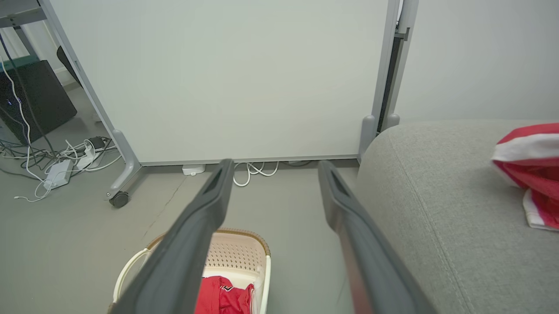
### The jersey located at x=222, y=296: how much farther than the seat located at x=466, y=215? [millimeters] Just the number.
213

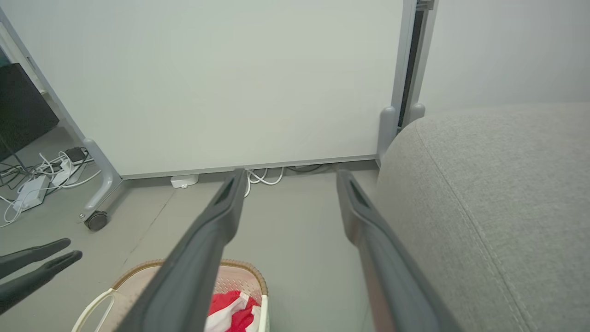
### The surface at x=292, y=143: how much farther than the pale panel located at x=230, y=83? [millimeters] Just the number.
112

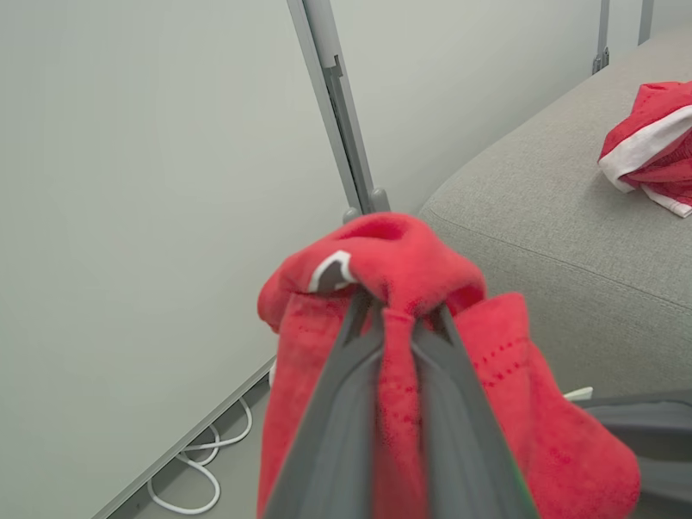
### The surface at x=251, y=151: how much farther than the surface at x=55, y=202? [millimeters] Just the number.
136

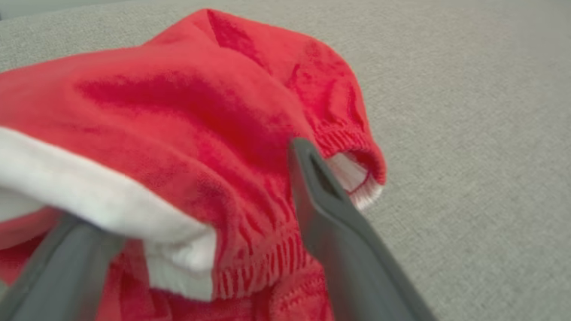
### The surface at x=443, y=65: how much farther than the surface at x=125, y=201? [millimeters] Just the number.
272

